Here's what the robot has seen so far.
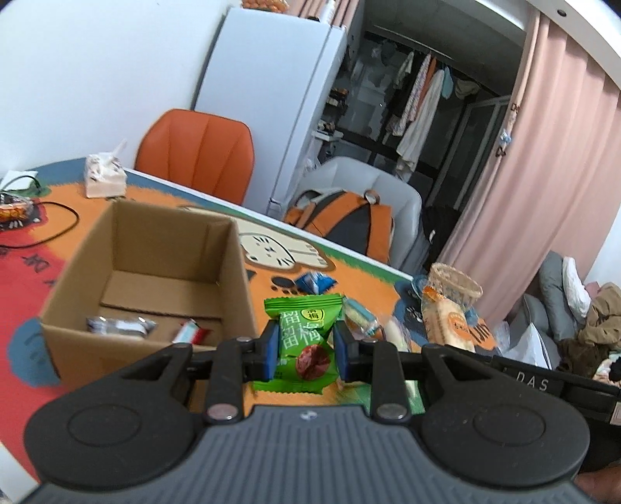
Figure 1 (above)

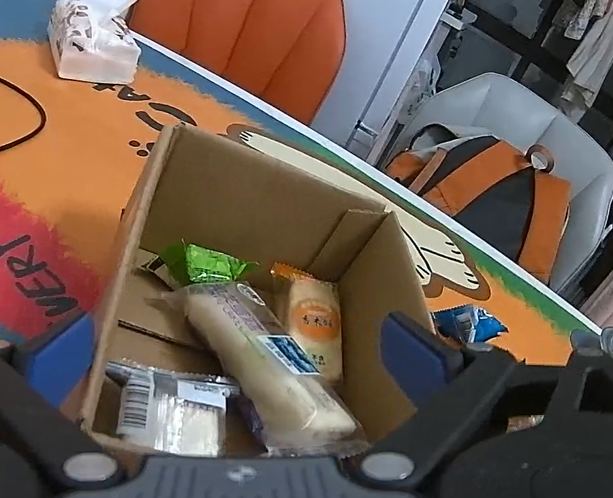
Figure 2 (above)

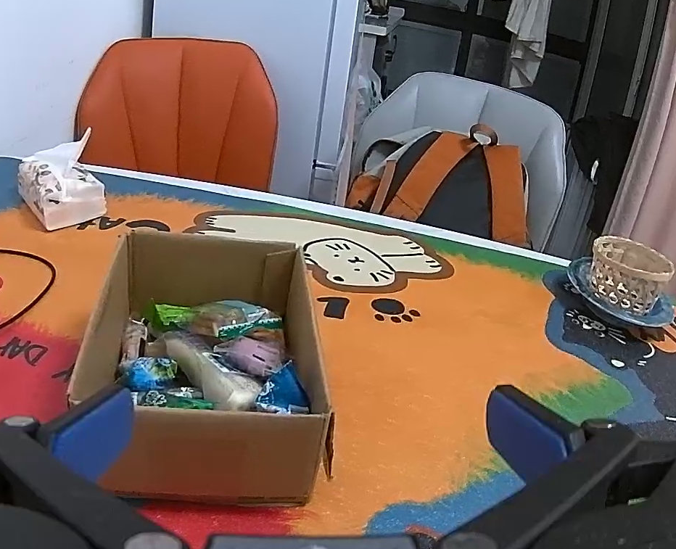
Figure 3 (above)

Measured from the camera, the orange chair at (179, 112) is 121 cm away.
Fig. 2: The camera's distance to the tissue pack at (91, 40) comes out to 46 cm.
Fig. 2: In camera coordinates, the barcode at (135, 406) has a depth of 21 cm.
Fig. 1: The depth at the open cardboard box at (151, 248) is 32 cm.
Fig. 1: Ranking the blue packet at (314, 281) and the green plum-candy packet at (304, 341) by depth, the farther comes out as the blue packet.
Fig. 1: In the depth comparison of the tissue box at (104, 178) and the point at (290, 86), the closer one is the tissue box at (104, 178).
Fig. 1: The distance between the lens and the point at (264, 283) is 43 cm.
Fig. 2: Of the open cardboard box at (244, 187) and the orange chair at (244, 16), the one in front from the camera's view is the open cardboard box.
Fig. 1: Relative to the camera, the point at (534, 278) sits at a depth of 171 cm.
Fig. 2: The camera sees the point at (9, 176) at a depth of 33 cm.
